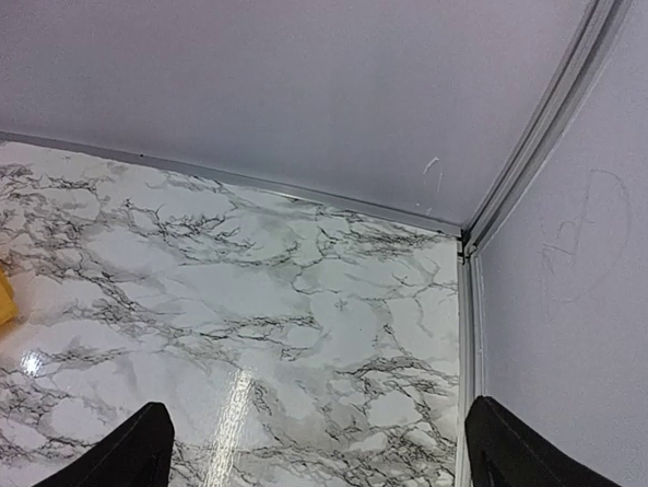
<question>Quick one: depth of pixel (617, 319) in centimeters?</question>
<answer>Roughly 23.4 cm from the viewpoint.</answer>
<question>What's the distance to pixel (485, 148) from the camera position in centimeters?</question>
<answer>Roughly 44.3 cm.</answer>
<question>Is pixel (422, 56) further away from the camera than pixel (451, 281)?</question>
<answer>no</answer>
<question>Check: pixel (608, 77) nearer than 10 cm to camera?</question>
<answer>no</answer>
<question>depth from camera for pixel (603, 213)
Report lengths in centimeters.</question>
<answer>Roughly 28.1 cm from the viewpoint.</answer>
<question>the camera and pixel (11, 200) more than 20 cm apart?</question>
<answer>yes</answer>
